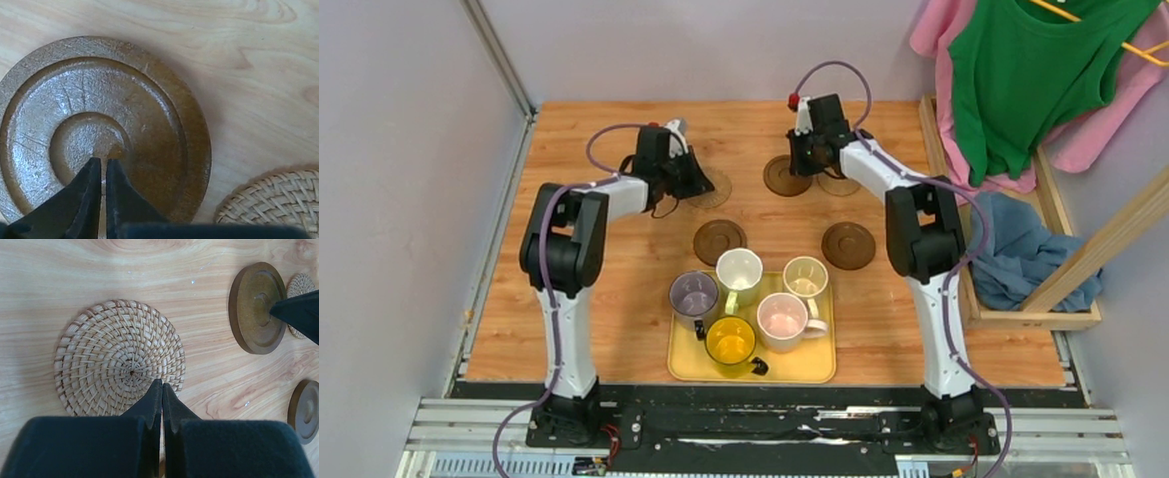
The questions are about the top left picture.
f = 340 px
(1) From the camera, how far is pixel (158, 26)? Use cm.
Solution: Approximately 15.4 cm
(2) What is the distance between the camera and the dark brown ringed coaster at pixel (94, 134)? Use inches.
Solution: Approximately 6.0 in
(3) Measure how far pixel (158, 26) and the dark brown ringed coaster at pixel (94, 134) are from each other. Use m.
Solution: Approximately 0.057 m
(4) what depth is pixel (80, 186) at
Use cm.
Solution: Approximately 10.5 cm
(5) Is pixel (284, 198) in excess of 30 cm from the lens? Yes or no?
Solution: No
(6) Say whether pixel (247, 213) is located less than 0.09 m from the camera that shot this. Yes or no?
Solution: No
